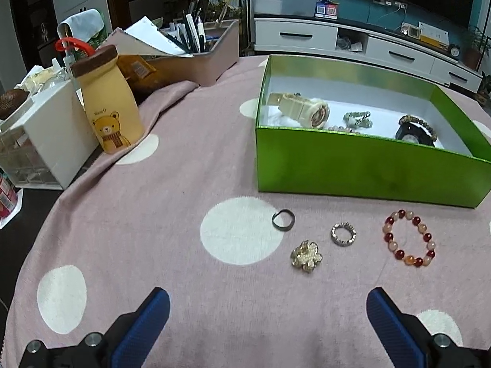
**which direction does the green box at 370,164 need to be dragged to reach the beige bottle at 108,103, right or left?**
left

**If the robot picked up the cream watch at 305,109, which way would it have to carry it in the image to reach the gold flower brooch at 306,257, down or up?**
down

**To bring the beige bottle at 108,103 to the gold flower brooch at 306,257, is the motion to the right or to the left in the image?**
right

